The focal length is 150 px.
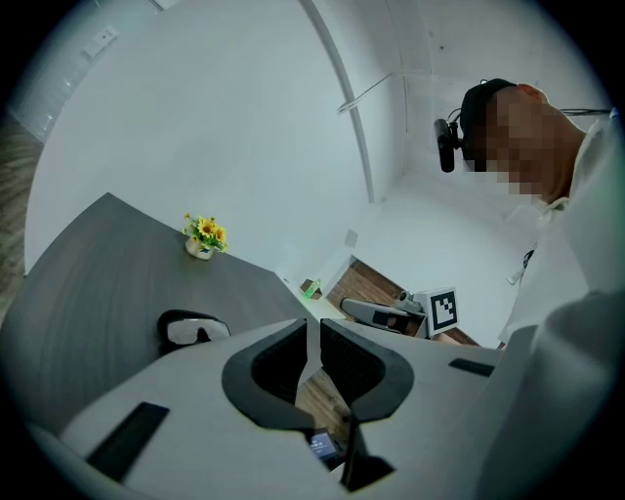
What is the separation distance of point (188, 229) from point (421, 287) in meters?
2.03

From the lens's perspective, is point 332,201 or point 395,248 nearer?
point 332,201

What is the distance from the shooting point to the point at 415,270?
1480mm

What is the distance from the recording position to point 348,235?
1.83 meters

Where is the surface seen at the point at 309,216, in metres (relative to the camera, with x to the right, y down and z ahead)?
(-0.015, -0.260, 1.193)

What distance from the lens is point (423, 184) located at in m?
1.73

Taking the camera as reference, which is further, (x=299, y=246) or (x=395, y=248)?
(x=395, y=248)

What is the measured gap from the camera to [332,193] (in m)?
1.24

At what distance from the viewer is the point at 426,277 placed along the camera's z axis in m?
1.40

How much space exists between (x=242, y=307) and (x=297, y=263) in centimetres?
91.7

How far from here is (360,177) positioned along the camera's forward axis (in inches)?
54.44

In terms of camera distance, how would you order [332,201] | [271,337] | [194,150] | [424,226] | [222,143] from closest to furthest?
[271,337], [194,150], [222,143], [332,201], [424,226]

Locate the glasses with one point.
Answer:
(192, 330)

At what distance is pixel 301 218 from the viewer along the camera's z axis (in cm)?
114.3

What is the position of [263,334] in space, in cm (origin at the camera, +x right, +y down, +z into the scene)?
(-3.0, 5.5, 8.3)

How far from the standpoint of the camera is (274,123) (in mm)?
625

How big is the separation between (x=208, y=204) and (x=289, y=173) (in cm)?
50.5

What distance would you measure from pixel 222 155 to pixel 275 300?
79.8 cm
